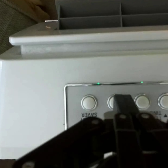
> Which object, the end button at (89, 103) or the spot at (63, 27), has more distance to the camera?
The spot at (63, 27)
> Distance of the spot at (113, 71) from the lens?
Around 191 mm
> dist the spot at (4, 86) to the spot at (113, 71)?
Around 113 mm
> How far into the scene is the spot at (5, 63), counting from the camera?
Around 207 mm
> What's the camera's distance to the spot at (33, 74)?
Around 202 mm
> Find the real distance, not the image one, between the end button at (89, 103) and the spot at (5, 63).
Around 96 mm
